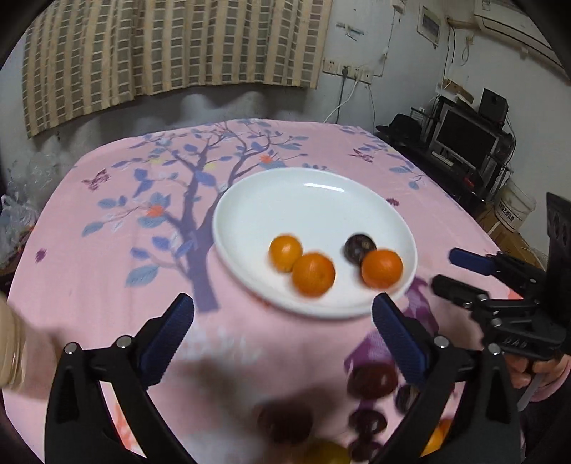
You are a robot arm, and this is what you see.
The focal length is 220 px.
How wide is the orange fruit located at <314, 271> where the fingers would close on it (centimeters)? Digits only.
4.0
how far between the dark fruit located at <357, 245> and the orange fruit located at <314, 271>
Answer in centimeters. Digits only.
8.1
